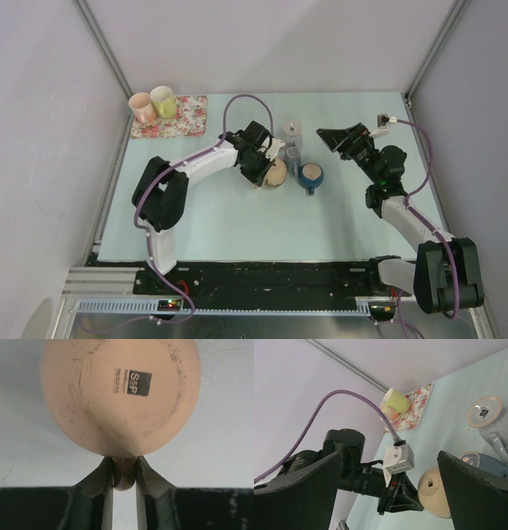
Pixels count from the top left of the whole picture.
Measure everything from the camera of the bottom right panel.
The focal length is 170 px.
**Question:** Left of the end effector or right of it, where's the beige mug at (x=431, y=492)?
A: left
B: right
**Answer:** B

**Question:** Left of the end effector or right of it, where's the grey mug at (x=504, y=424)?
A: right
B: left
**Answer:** A

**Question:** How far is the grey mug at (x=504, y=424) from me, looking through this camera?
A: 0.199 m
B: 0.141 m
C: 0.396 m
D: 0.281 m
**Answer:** D

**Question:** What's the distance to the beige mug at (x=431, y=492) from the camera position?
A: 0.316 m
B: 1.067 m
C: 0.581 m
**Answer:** A

